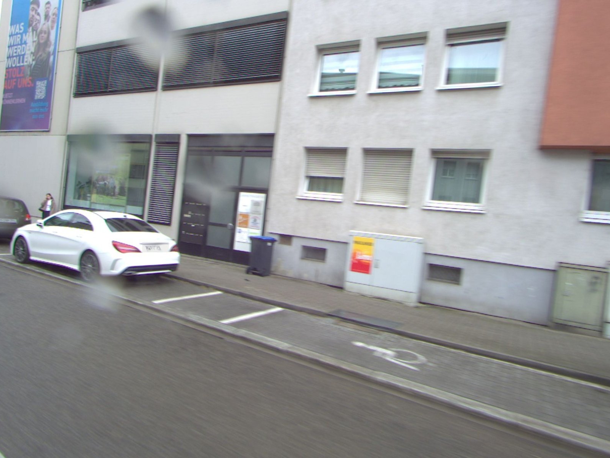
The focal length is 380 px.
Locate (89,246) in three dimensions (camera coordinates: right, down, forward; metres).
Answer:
(-4.33, 0.33, 7.37)

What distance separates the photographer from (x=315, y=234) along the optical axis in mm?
10379

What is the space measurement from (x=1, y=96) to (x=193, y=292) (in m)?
17.7

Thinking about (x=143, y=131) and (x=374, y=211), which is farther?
(x=143, y=131)

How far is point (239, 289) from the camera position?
8.04m

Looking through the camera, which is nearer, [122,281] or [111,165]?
[122,281]

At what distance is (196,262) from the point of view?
1180 centimetres

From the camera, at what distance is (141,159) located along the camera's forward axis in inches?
705

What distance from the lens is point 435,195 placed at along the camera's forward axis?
9.61 metres

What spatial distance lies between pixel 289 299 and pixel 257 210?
4432 mm

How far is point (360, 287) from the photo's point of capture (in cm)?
917

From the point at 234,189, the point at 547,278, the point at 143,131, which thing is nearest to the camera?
the point at 547,278

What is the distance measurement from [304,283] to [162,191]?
698 cm

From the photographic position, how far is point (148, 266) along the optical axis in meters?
7.43

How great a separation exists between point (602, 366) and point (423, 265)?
408 centimetres

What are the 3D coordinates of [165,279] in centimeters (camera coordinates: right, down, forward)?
(-328, 114, 870)

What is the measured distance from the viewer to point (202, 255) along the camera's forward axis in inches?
484

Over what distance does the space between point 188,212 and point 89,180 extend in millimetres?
7314

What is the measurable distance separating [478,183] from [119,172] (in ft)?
41.2

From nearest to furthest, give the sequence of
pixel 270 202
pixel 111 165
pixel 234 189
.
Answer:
pixel 270 202
pixel 234 189
pixel 111 165

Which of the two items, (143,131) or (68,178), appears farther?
(68,178)

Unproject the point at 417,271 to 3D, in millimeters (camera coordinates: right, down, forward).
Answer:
(2554, 940, 8675)

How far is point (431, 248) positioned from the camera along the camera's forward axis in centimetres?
911
